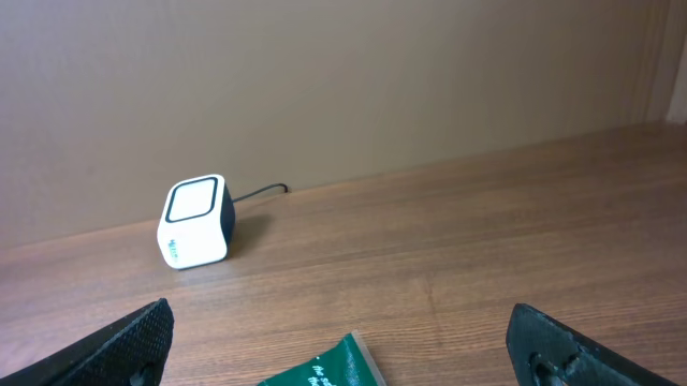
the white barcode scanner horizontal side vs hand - left
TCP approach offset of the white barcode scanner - 345 millimetres
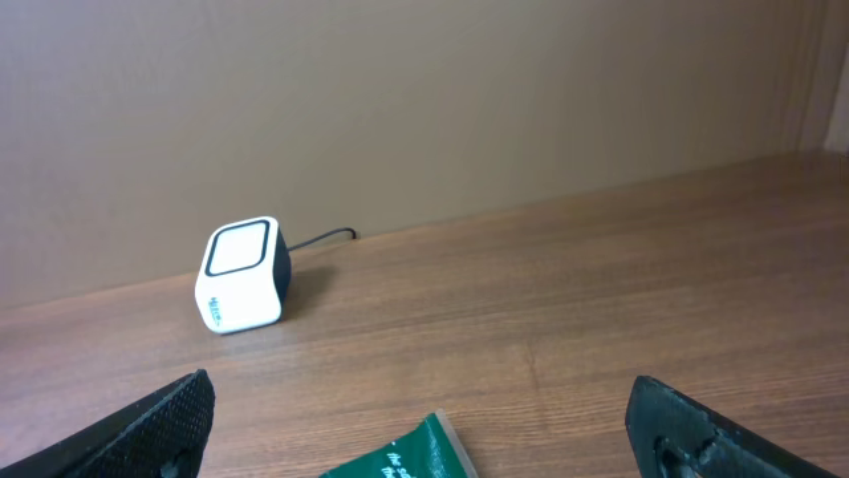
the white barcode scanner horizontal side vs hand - left
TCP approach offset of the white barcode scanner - 342 millimetres
